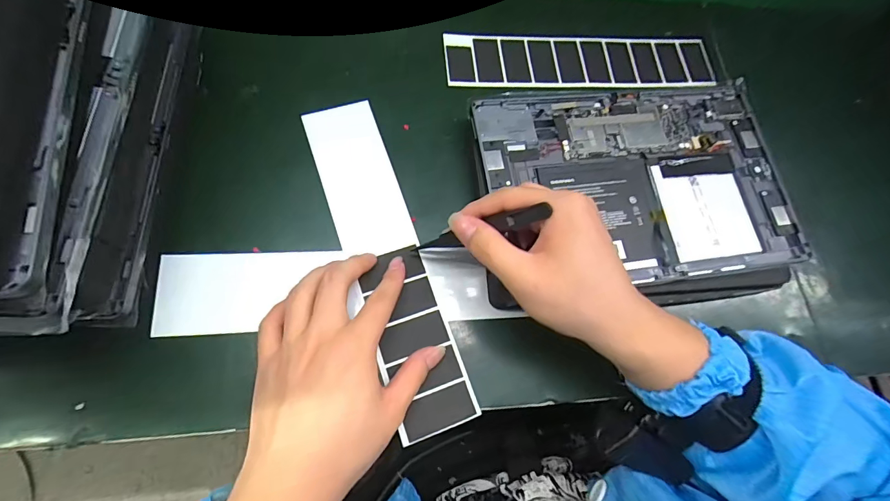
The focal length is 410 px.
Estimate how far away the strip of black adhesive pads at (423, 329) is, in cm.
29.5
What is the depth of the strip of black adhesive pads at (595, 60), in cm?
39.3
